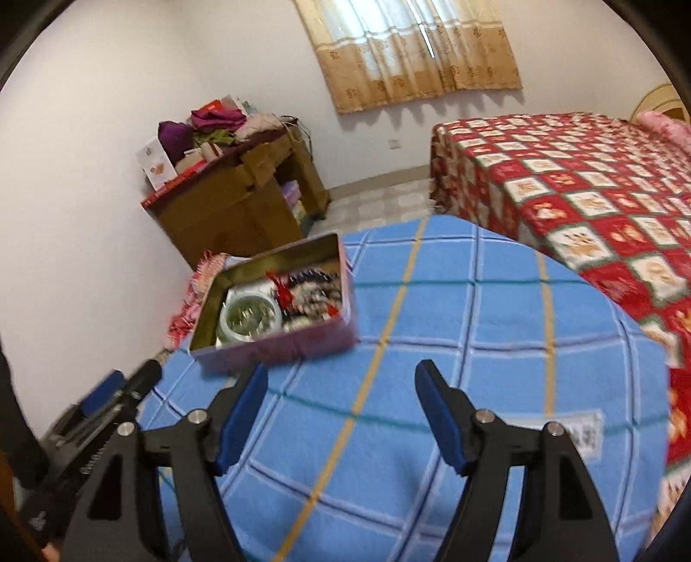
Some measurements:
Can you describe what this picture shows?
Robot gripper fingers reach over a table with a blue checked cover and a tin of small items, in a bedroom with a bed and a curtained window.
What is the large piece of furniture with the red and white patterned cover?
A bed
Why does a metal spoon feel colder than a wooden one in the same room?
Metal conducts heat away from your hand faster than wood does.
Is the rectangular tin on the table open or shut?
Open
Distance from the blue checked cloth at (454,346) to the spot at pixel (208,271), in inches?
approx. 45.1 inches
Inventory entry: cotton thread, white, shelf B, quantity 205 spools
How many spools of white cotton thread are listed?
205 spools
